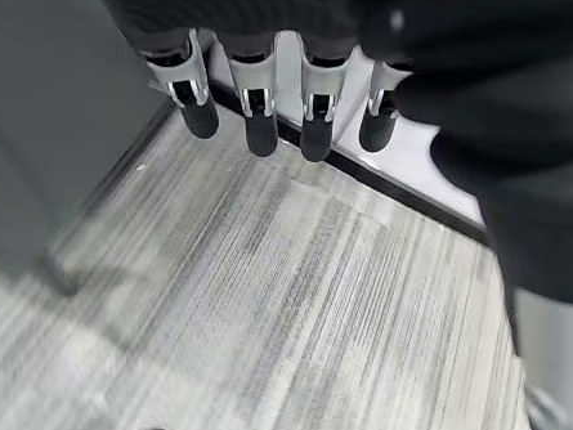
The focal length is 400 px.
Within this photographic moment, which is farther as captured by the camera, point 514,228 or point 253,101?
point 253,101

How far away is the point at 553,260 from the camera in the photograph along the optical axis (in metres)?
0.09

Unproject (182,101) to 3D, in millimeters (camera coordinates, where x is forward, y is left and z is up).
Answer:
(145, 36, 40)

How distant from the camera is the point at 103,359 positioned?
1.820 feet

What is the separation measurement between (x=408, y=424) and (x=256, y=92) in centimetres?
64.6

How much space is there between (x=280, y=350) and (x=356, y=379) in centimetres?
13.1

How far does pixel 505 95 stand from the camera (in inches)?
2.41

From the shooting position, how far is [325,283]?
696 millimetres

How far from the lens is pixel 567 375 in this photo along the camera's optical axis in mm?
103

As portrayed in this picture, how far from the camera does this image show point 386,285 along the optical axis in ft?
2.39

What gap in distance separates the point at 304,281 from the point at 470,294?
0.34m

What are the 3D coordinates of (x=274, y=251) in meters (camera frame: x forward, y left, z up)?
(0.694, 0.018, -0.064)

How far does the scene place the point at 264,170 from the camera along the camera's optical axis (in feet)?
2.50

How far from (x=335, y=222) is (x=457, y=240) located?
0.27 metres

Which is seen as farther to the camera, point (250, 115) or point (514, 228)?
point (250, 115)

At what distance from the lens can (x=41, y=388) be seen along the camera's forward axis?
52.3cm

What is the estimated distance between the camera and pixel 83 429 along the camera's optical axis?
1.696 ft

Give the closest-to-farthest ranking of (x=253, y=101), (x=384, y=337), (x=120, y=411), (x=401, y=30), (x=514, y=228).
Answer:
(x=401, y=30), (x=514, y=228), (x=253, y=101), (x=120, y=411), (x=384, y=337)

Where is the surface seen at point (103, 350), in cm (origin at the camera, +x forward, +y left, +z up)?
(55.9, 24.6, -18.4)

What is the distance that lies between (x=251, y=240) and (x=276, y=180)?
13.3 cm

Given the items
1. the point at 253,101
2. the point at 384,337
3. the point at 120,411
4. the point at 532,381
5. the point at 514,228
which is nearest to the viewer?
the point at 514,228

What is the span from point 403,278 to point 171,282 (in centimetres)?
41.1

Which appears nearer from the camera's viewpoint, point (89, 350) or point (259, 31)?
point (259, 31)
